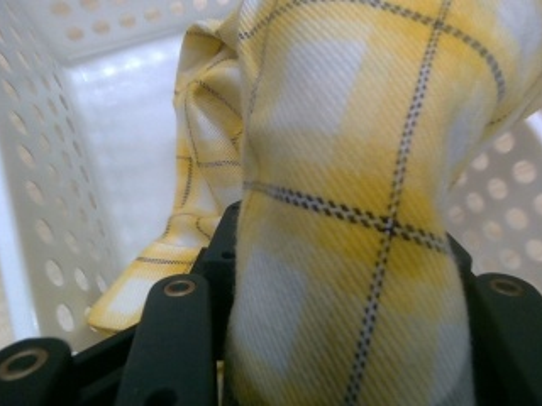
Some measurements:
Q1. How far off is the spot at (536, 132) from whoever took this picture, in inches? Answer in JSON.
A1. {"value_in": 4.9}

Q2. distance from camera to the spot at (383, 339), in inches? Answer in JSON.
A2. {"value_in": 2.1}

Q3. Taking the spot at (278, 342) as the closer one, how much farther is the spot at (94, 300), in inches? Answer in JSON.
A3. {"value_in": 2.4}

Q4. Would you say the spot at (124, 66) or the spot at (68, 381) is farther from the camera? Answer in JSON.
A4. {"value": "spot at (124, 66)"}

Q5. The spot at (278, 342) from the spot at (124, 66), distance, in inches? Answer in JSON.
A5. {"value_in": 7.9}

Q6. Any idea how far the spot at (95, 61) is from the spot at (68, 381), in inches? Answer in JSON.
A6. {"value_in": 7.8}

Q7. Find the distance between the spot at (95, 61) and the camera. [inches] Answer in JSON.
A7. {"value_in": 8.4}

